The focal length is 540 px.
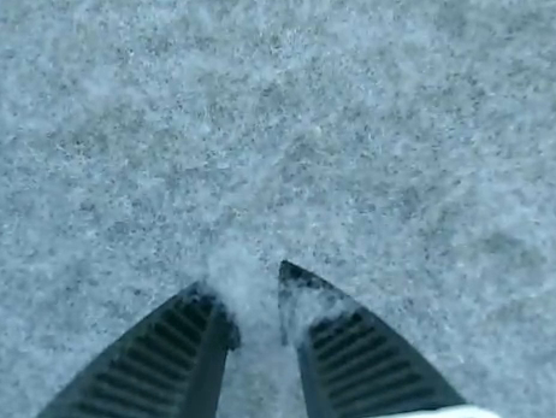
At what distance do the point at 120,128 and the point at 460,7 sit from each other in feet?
0.296

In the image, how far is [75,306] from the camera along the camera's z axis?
5.46 inches

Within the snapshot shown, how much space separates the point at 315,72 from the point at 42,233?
0.266ft

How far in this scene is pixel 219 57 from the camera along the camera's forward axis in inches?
5.45

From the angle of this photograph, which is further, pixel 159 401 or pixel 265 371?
pixel 265 371

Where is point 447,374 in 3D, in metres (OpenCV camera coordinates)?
(0.040, 0.039, 0.132)

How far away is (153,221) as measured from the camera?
13.8cm

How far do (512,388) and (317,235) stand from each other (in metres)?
0.058

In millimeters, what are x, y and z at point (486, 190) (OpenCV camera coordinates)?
(50, -4, 132)

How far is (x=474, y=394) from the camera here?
131mm

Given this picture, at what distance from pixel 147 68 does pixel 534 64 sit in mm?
96

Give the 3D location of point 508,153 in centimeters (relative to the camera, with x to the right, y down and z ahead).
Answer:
(5.5, -1.3, 13.2)

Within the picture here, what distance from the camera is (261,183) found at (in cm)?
13.6

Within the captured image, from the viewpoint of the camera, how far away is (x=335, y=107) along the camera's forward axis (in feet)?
0.445

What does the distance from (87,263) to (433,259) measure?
87 mm

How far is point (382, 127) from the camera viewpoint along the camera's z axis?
5.29 inches

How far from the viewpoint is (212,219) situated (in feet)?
0.449

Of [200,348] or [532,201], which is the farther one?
[532,201]

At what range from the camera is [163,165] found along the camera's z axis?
13.8 cm

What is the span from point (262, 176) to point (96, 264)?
48 mm

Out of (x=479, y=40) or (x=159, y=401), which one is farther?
(x=479, y=40)
